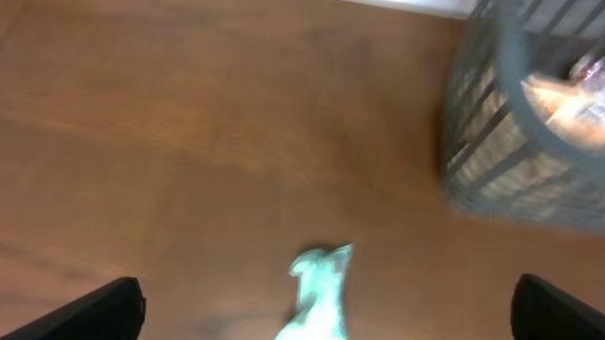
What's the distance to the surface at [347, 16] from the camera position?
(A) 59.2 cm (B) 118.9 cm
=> A
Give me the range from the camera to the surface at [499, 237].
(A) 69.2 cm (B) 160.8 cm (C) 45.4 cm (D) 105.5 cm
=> C
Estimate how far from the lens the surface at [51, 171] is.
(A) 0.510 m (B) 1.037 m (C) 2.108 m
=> A
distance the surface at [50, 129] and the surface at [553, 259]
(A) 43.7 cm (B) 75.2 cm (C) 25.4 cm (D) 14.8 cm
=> B
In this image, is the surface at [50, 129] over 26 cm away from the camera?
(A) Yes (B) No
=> A
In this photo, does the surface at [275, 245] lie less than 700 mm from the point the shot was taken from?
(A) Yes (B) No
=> A
